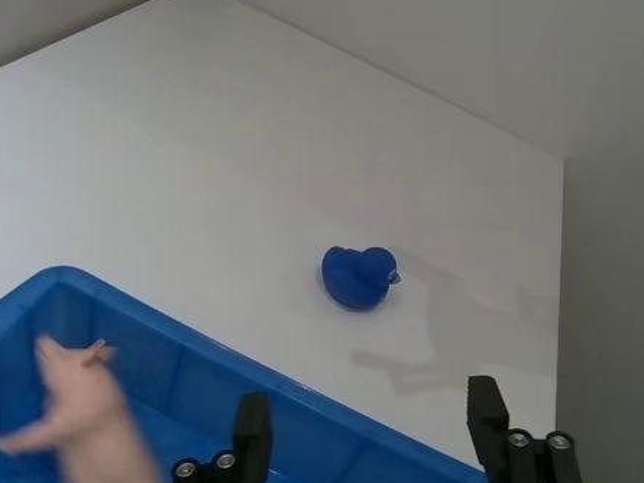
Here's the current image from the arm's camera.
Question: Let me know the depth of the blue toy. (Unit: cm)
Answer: Around 38.2 cm.

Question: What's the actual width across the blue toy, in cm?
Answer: Somewhere near 5.2 cm.

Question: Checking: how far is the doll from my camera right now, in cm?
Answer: Looks like 24.5 cm.

